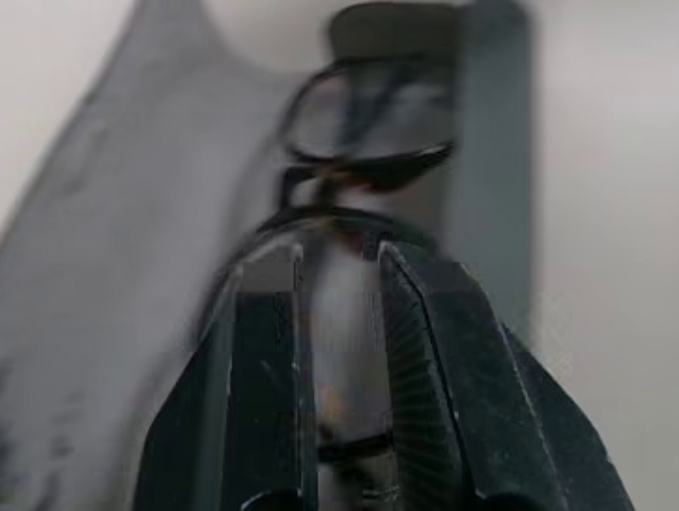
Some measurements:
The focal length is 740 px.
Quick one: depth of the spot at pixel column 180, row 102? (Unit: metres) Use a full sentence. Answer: From the viewpoint of this photo, the spot at pixel column 180, row 102 is 0.213 metres away.
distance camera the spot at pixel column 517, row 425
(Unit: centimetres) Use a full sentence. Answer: Relative to the camera, the spot at pixel column 517, row 425 sits at a depth of 6.7 centimetres.
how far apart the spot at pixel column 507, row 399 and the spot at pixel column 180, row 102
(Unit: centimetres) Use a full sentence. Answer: The straight-line distance between the spot at pixel column 507, row 399 and the spot at pixel column 180, row 102 is 16.7 centimetres.
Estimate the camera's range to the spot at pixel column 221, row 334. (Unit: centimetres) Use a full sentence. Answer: The camera is separated from the spot at pixel column 221, row 334 by 7.6 centimetres.
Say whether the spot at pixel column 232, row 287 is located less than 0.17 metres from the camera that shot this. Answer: Yes.
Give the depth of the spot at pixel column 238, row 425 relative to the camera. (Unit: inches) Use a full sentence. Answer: The spot at pixel column 238, row 425 has a depth from the camera of 2.6 inches.
